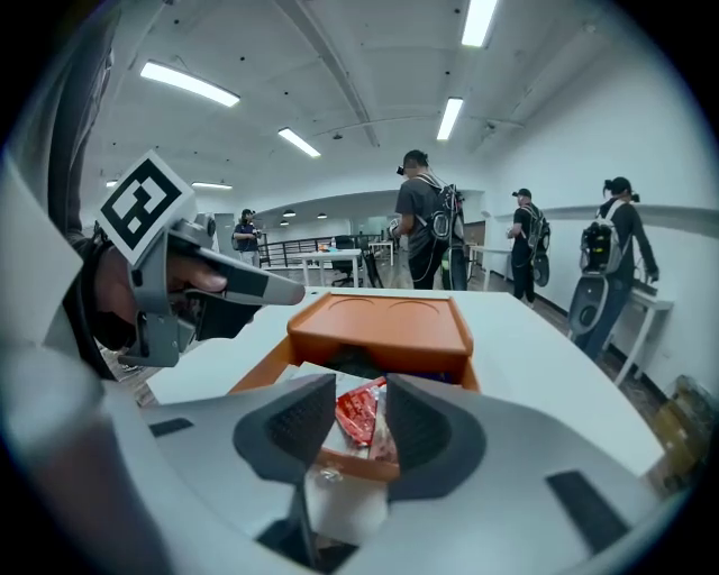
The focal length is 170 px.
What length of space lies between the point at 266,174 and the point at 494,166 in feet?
19.46

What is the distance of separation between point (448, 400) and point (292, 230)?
6.02m

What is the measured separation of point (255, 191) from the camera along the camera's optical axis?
4308 mm

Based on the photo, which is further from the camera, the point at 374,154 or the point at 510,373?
the point at 374,154

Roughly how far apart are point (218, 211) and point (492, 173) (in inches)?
304.13

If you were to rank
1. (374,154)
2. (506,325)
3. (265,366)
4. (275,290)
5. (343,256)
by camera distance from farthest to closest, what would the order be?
(374,154), (343,256), (506,325), (265,366), (275,290)

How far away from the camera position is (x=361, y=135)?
9.806 feet

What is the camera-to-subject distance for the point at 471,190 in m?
3.32

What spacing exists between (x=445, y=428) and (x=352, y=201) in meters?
5.22

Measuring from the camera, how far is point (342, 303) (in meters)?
0.31

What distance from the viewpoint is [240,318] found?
155 mm

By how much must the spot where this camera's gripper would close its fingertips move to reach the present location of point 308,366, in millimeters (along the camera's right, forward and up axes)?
(-62, 98, -45)

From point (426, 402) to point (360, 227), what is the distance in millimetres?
5283

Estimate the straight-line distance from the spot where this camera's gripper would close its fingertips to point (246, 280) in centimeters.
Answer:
10.6

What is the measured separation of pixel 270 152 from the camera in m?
3.27

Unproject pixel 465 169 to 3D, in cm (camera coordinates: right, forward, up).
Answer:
(244.2, 311.4, 288.1)

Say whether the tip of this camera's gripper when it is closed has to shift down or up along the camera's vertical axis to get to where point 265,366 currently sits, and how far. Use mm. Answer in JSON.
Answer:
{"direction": "down", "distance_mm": 40}

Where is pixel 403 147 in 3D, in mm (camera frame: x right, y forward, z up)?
(988, 3230, 3381)

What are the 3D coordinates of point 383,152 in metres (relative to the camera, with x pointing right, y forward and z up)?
(0.521, 3.368, 3.323)

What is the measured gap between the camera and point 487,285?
2554 millimetres

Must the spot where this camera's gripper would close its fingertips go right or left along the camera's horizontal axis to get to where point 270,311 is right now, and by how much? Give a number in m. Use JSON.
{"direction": "left", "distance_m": 0.263}

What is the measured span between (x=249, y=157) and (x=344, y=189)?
2711mm

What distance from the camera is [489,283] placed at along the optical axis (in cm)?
291.0

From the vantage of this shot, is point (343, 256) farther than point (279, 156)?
No

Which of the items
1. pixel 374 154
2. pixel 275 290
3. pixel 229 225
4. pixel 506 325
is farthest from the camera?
pixel 229 225

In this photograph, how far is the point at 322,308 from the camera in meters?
0.29

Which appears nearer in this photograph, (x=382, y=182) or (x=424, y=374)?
(x=424, y=374)
